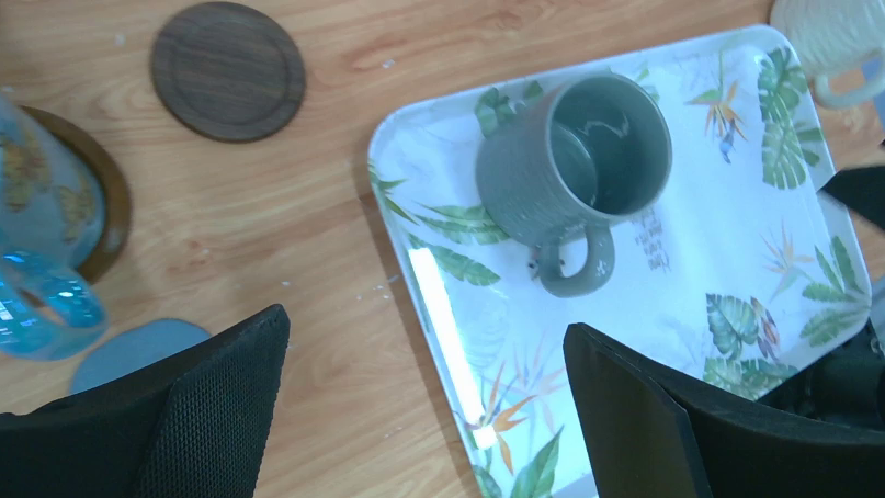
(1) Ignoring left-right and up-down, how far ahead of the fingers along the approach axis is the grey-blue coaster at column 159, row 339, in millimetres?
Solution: 59 millimetres.
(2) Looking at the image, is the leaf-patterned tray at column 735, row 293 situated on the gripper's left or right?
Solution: Right.
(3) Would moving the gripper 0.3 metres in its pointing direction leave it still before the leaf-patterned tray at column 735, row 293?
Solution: No.
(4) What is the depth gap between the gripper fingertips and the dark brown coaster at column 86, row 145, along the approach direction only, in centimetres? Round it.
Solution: 13 centimetres.
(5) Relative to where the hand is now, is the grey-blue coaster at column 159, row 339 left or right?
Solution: Left.
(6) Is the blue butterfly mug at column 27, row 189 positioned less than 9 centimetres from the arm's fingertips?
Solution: No.
